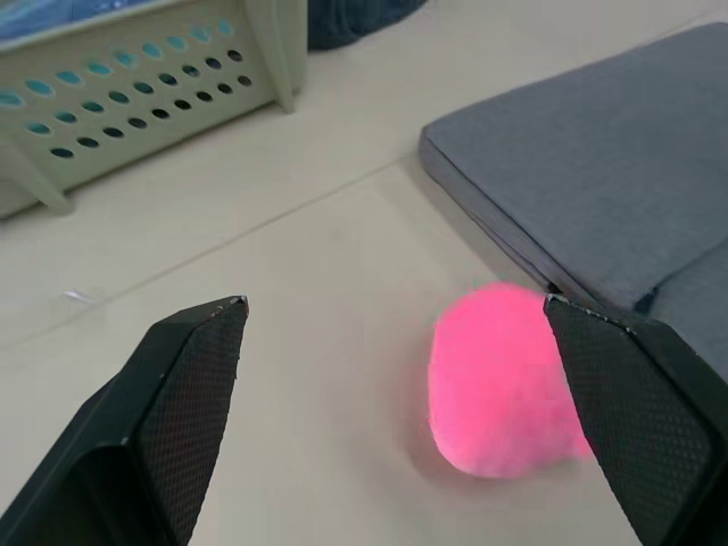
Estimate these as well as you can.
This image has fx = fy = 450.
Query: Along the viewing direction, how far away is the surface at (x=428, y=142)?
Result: The depth is 0.342 m.
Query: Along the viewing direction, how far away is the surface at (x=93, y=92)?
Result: The depth is 0.285 m.
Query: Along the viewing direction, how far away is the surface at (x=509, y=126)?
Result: The depth is 0.339 m.
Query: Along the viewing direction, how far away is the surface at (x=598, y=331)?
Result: The depth is 0.082 m.
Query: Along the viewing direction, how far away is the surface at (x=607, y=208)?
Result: The depth is 0.279 m.
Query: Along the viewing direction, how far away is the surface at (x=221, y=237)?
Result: The depth is 0.335 m.
